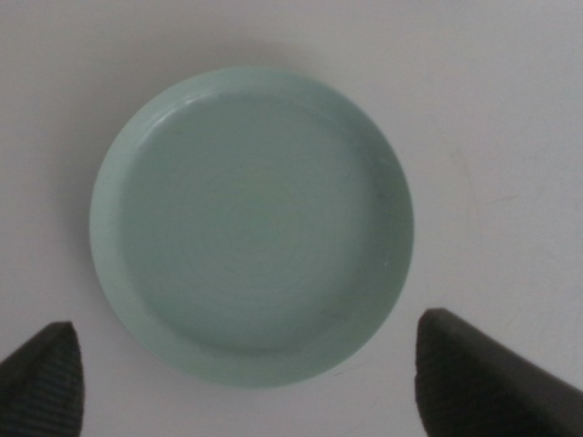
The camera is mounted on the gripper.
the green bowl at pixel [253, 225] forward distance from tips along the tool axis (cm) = 21.2
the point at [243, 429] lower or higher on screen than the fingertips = lower
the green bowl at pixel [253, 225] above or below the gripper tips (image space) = above
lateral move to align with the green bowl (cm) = right 0.8
